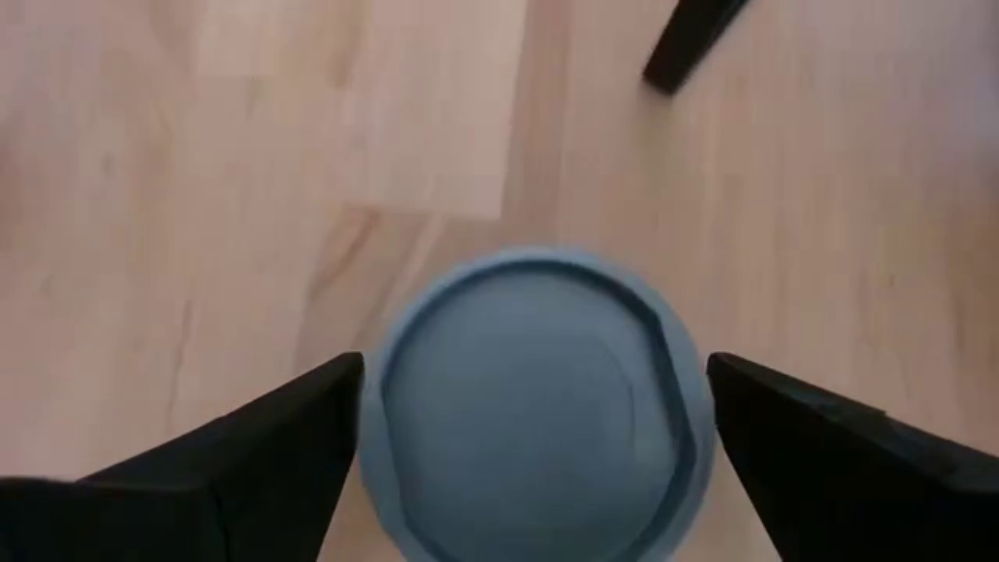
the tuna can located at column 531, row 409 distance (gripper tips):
1.5 centimetres
